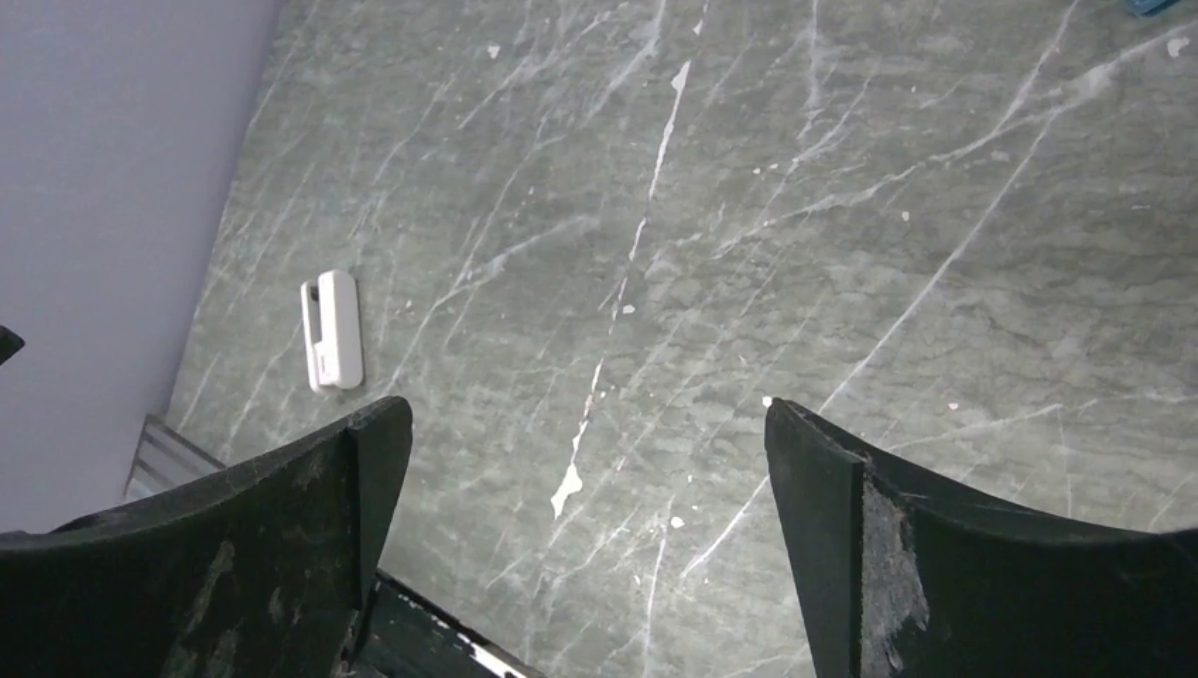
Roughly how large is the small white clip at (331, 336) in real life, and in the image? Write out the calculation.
True size ≈ 10.0 cm
Edge pixels: (328, 271), (335, 387)
Size in pixels = √((335 − 328)² + (387 − 271)²) = 116 px
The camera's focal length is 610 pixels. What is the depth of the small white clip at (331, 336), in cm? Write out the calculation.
Distance = focal length × true size ÷ size in pixels = 610 × 10.0 ÷ 116 = 52.6 cm
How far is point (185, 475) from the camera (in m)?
0.632
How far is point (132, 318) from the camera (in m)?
0.634
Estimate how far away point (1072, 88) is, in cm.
31.6
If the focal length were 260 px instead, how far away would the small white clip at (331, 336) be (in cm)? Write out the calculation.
Distance = focal length × true size ÷ size in pixels = 260 × 10.0 ÷ 116 = 22.4 cm
